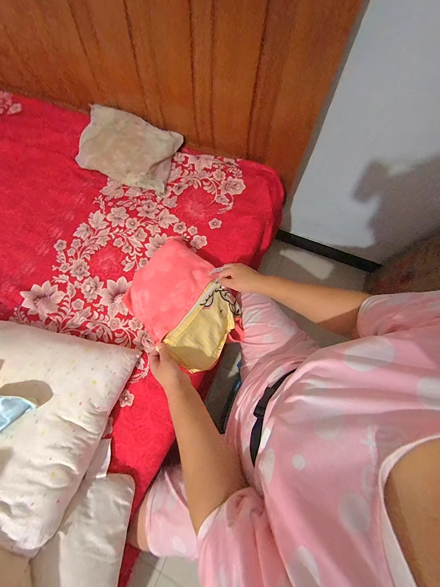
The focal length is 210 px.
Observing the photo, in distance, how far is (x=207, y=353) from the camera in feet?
1.818

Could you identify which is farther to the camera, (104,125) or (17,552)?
(104,125)

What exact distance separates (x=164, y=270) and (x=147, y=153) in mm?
472

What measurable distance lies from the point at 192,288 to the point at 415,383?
0.459 m

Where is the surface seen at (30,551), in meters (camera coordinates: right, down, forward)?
(-0.344, 0.468, 0.387)

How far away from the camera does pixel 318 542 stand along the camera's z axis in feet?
0.579

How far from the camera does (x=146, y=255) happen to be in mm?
700

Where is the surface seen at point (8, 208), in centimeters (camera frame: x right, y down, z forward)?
(-76.1, -30.7, 76.8)

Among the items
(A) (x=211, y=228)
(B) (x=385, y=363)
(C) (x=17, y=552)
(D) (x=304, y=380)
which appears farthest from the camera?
(A) (x=211, y=228)

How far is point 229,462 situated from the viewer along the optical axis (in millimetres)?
394

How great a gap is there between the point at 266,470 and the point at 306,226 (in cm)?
108.5

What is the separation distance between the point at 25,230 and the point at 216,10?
0.840 m

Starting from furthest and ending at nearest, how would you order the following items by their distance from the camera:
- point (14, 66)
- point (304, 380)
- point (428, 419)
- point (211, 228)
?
point (14, 66) → point (211, 228) → point (304, 380) → point (428, 419)

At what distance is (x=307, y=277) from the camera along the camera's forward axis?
4.067 feet

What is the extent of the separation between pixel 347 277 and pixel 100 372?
1.209 meters

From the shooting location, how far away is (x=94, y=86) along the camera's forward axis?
0.764 metres

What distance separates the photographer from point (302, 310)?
481mm

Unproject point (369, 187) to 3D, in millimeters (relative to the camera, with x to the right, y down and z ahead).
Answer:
(570, -402, 811)

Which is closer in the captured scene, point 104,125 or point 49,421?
point 49,421

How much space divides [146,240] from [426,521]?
76.2 centimetres

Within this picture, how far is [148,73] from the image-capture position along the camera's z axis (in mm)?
647

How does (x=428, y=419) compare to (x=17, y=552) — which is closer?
(x=428, y=419)

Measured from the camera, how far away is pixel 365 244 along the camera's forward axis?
1.029m
